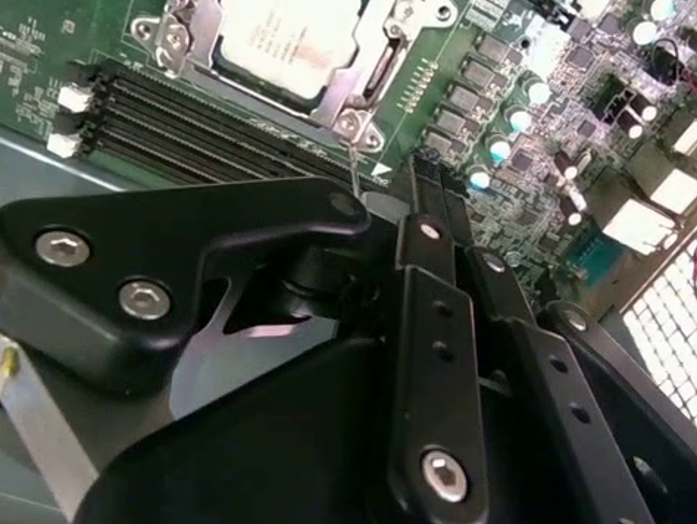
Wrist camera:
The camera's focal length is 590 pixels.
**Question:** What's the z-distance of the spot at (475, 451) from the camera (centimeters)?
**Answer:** roughly 6.9 cm

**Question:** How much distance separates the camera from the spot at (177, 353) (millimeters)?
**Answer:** roughly 74 mm

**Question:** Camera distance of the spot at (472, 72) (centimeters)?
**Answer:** roughly 20.7 cm

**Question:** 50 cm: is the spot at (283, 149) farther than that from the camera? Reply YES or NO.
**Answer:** NO

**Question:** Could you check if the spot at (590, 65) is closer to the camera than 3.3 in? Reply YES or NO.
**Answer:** NO

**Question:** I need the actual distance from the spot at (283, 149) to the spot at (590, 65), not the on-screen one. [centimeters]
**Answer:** roughly 12.2 cm

